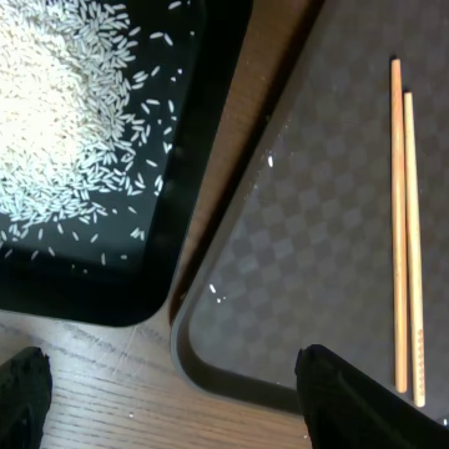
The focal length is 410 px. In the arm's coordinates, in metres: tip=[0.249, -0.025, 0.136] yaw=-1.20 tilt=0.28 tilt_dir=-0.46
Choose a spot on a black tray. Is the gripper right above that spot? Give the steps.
Black tray: pixel (69, 287)
Spot straight below the gripper: (115, 219)
Gap right in the picture ≈ -0.027 m
Gap up in the picture ≈ -0.037 m
Picture right, in the arm's axes = (cos(yaw), sin(yaw)) = (cos(-1.20), sin(-1.20)) = (0.362, -0.932)
Picture up, in the arm's axes = (-sin(yaw), cos(yaw)) = (0.932, 0.362)
Move = gap right * picture right + gap up * picture up = -0.027 * (0.362, -0.932) + (-0.037) * (0.932, 0.362) = (-0.044, 0.012) m
Goal = tip + move = (0.249, -0.025) + (-0.044, 0.012) = (0.205, -0.013) m
Length of the move = sqrt((-0.044)^2 + 0.012^2) = 0.046 m
Lined up (within 0.02 m)? 0.046 >= 0.02, so no
